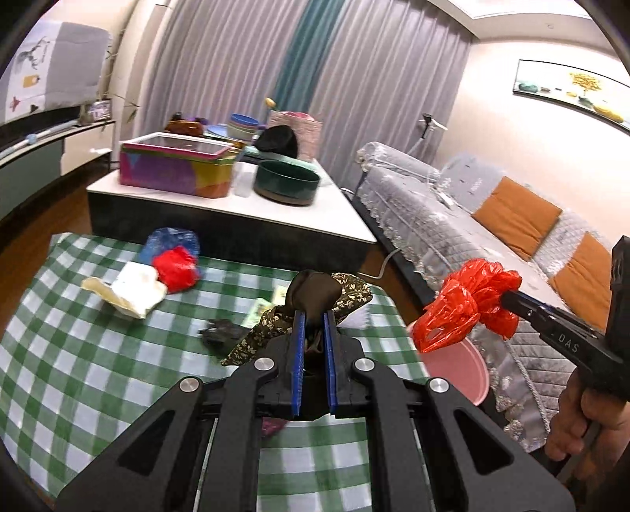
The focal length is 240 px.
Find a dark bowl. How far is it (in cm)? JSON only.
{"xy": [283, 182], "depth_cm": 44.6}
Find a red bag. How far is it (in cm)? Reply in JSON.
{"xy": [176, 267], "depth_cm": 32.3}
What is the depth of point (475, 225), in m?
1.124
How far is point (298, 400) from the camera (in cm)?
6.5
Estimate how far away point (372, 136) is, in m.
2.085
